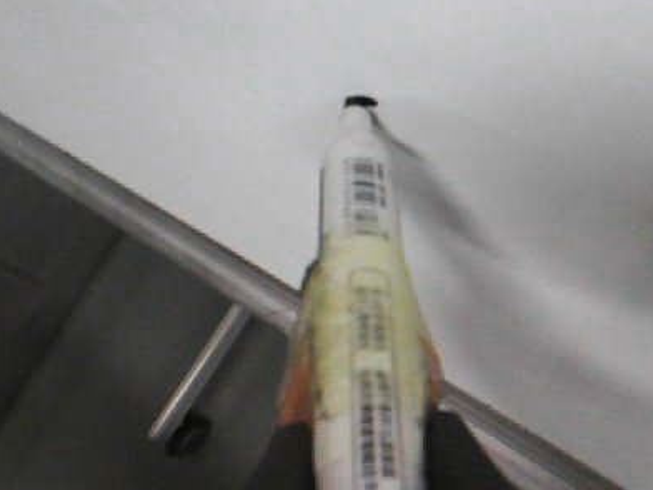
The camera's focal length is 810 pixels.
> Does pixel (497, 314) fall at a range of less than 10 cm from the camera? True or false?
false
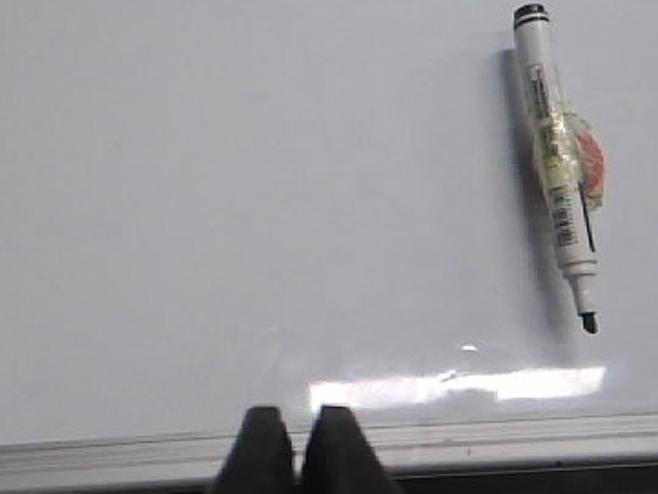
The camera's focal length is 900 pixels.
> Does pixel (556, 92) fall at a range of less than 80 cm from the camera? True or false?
true
